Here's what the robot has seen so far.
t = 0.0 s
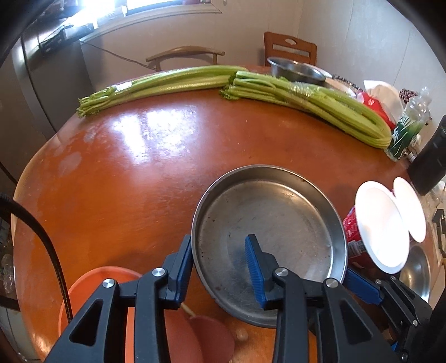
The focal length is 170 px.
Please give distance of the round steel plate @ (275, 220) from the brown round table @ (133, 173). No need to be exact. 7 in.
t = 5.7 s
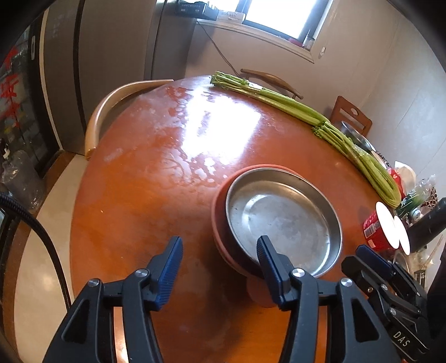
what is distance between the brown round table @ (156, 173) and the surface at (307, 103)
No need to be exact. 56 in.
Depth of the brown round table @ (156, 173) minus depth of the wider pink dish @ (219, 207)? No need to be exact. 2 in.
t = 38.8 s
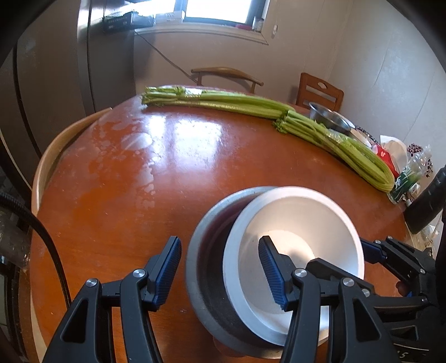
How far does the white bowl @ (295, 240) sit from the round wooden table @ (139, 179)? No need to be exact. 8 in.
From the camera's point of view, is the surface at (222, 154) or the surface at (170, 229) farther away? The surface at (222, 154).
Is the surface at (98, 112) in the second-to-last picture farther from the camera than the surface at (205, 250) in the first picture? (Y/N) Y.
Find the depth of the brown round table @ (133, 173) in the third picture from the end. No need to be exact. 8 in.
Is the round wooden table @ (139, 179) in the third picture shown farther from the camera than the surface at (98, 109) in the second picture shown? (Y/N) N.
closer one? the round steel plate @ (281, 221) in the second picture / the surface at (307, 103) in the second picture The round steel plate @ (281, 221) in the second picture.
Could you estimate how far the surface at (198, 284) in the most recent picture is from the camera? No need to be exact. 4 in.
